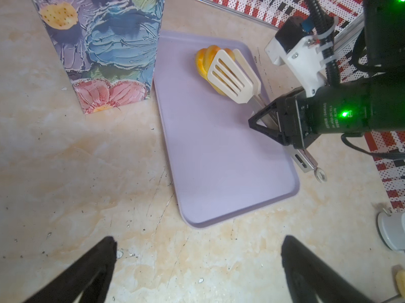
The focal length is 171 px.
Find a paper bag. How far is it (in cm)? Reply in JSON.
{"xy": [109, 52], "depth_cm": 19.8}
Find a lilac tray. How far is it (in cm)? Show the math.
Pixel: (214, 170)
Edge pixels: (181, 32), (246, 213)
Size in the image = sqrt((246 - 181)^2 + (213 - 32)^2) = 192 px
Actual size: about 38.5 cm
Depth = focal length * actual size / size in the image = 171 * 38.5 / 192 = 34.3 cm
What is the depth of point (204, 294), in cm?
24.9
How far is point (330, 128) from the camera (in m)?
0.207
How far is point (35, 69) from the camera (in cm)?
26.6
